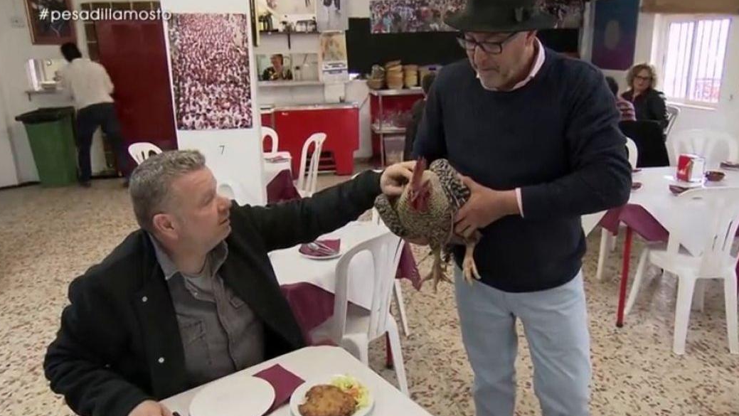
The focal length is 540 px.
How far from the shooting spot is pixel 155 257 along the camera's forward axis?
1170mm

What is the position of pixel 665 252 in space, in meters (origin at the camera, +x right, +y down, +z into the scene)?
(1.45, 0.22, 2.62)

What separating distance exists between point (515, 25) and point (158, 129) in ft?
18.4

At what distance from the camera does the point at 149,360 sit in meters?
1.14

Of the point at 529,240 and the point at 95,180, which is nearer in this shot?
the point at 529,240

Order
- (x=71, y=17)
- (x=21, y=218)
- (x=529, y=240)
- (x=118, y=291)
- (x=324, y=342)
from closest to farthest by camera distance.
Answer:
(x=118, y=291) → (x=529, y=240) → (x=324, y=342) → (x=21, y=218) → (x=71, y=17)

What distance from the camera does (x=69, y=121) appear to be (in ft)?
19.6

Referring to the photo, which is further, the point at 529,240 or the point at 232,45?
the point at 232,45

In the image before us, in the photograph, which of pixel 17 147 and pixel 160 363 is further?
pixel 17 147

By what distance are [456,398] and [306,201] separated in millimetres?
1277

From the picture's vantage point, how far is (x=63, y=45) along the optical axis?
18.6 feet

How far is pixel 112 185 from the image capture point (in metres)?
6.04

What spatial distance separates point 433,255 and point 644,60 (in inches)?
207

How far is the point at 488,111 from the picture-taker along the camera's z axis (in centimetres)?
131

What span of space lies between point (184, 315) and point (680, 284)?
2274 millimetres

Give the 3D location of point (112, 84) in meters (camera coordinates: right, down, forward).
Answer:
(-2.78, -1.34, 5.77)

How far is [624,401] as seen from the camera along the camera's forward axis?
2.20 metres

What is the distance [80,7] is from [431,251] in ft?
20.0

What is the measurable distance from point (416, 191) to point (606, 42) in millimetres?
6047

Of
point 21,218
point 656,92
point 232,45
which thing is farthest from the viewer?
point 21,218

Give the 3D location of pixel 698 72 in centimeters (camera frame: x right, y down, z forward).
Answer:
(312, -128, 504)

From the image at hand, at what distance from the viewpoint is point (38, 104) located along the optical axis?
6056mm

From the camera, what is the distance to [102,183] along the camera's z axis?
6178 mm
